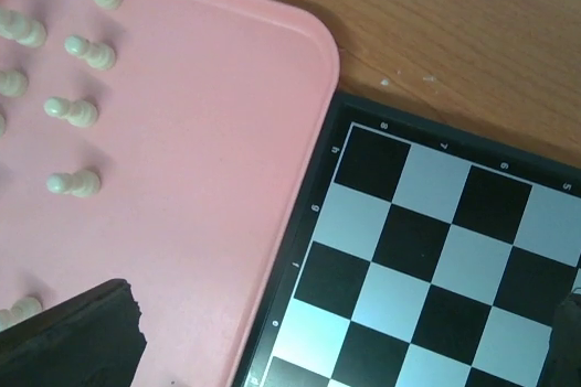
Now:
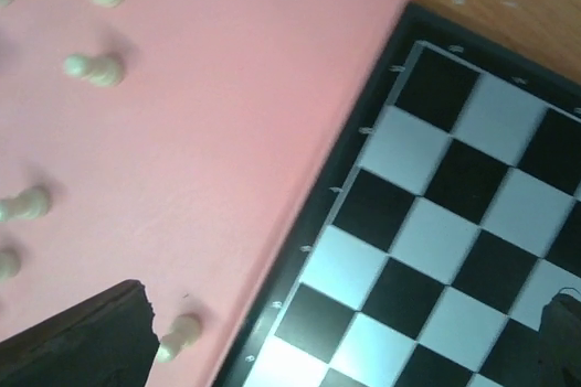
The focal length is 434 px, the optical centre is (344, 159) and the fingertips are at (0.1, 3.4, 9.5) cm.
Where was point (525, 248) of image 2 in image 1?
[476, 298]
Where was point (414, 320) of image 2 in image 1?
[384, 381]
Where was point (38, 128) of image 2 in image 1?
[28, 242]
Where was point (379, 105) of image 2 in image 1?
[326, 183]
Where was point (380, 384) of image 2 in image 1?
out of view
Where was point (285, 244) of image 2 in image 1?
[256, 322]
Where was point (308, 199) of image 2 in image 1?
[272, 276]
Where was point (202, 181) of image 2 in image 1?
[178, 271]
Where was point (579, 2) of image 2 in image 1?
[488, 69]
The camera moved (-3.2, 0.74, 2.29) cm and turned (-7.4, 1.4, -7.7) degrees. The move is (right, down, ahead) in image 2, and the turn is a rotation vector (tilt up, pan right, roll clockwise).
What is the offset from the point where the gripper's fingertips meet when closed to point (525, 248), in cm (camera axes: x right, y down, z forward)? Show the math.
Match in image 1: (476, 298)
Lens distortion: small
Without the rotation = (476, 298) rotated by (7.4, -1.4, 7.7) degrees = (445, 253)
Shift in x = 445 - 525 = -80 px
Pixels from centre = 445 - 344 = 101 px
Depth = (focal length * move right - pixels from centre * move ahead) / shift = (434 * (-3.2) - 101 * 2.29) / (-80) = (-1388.8 - 231.29) / (-80) = -1620.09 / (-80) = 20.3 cm
Right of the camera = (x - centre x) * depth / focal length = (525 - 344) * 20.3 / 434 = 8.5 cm
Down from the camera = (y - centre y) * depth / focal length = (248 - 159) * 20.3 / 434 = 4.2 cm
From the fingertips = (right, down, depth) - fingertips = (8.5, 4.2, 20.3) - (0.1, 3.4, 9.5) = (8.4, 0.8, 10.8) cm
Between the fingers? no
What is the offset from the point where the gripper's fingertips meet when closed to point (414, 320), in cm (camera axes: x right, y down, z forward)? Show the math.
Match in image 1: (384, 381)
Lens distortion: small
Without the rotation = (384, 381) rotated by (7.4, -1.4, 7.7) degrees = (347, 317)
Shift in x = 347 - 414 = -67 px
Pixels from centre = 347 - 344 = 3 px
Depth = (focal length * move right - pixels from centre * move ahead) / shift = (434 * (-3.2) - 3 * 2.29) / (-67) = (-1388.8 - 6.87) / (-67) = -1395.67 / (-67) = 20.8 cm
Right of the camera = (x - centre x) * depth / focal length = (414 - 344) * 20.8 / 434 = 3.4 cm
Down from the camera = (y - centre y) * depth / focal length = (320 - 159) * 20.8 / 434 = 7.7 cm
From the fingertips = (right, down, depth) - fingertips = (3.4, 7.7, 20.8) - (0.1, 3.4, 9.5) = (3.3, 4.3, 11.3) cm
Between the fingers? no
